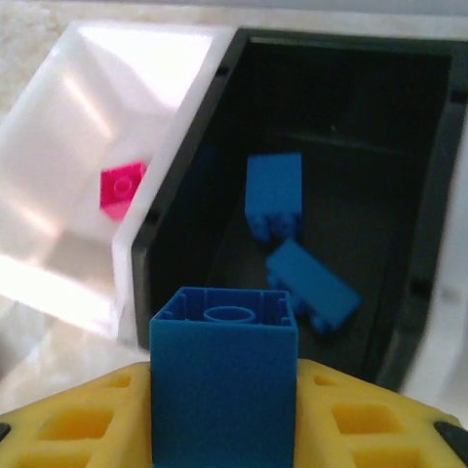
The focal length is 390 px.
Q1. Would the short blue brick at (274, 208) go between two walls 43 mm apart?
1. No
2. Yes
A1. 2.

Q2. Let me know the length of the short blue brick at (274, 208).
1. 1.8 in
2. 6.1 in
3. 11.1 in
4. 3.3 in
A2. 1.

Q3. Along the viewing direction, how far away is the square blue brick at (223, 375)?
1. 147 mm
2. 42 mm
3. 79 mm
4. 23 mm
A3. 3.

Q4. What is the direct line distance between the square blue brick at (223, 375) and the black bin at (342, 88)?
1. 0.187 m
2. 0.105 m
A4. 1.

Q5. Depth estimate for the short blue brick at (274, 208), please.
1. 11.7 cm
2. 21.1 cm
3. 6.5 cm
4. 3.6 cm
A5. 2.

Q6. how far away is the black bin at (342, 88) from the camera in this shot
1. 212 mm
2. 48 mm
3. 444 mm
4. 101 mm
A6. 1.

